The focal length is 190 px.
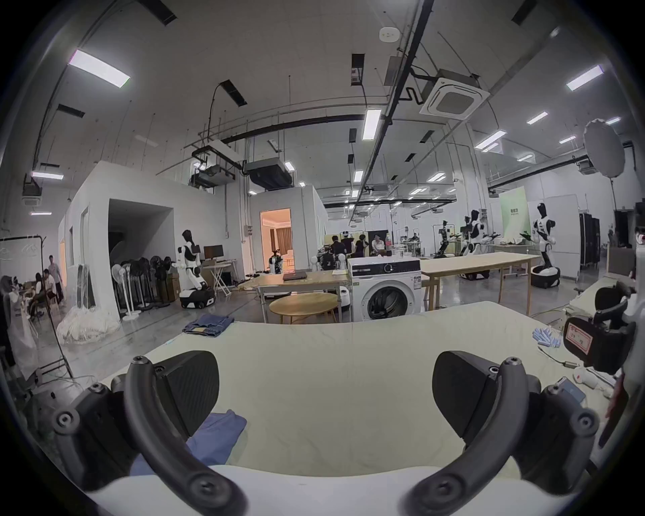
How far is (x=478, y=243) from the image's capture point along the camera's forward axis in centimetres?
328.2

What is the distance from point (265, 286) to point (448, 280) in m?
4.248

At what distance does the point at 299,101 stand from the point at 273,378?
19.452 ft

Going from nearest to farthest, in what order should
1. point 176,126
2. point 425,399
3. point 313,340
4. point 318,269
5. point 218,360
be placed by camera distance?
point 425,399, point 218,360, point 313,340, point 318,269, point 176,126

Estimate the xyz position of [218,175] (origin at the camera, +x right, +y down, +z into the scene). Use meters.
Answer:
(-3.064, -2.437, 4.748)

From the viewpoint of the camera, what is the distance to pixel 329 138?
21.378 feet

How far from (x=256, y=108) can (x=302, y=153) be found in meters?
3.513

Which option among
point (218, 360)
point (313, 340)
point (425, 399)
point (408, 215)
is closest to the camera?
point (425, 399)

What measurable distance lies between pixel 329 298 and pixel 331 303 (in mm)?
168

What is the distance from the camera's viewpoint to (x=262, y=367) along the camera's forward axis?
2.085 feet

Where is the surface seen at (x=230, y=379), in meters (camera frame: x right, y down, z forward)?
(-0.325, 0.429, 0.538)

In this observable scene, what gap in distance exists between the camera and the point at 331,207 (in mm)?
8349

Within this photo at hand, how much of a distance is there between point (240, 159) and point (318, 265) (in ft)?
11.202

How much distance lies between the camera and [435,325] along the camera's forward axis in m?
0.836

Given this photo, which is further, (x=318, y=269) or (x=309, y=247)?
(x=309, y=247)

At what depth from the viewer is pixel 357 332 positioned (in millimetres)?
913

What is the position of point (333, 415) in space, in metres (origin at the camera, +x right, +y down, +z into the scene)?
(0.028, 0.415, 0.395)

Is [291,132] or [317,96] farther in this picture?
[291,132]

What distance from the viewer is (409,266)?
1419 millimetres

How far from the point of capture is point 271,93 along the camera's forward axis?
12.324 feet

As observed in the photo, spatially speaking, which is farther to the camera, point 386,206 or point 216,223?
point 386,206

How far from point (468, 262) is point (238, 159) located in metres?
5.009

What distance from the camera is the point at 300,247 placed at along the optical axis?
6.419 meters
